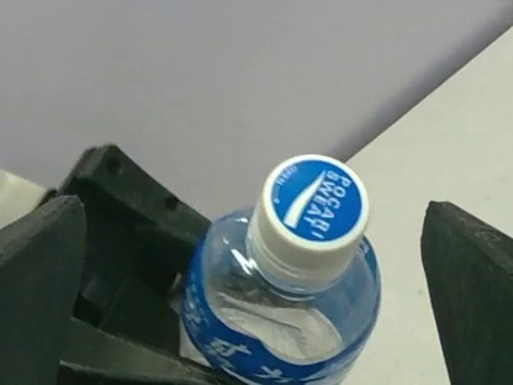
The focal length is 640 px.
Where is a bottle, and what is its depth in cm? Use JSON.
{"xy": [283, 273], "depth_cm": 18.0}
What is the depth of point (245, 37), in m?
0.73
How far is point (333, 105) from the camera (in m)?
0.86
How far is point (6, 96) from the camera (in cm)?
60.5
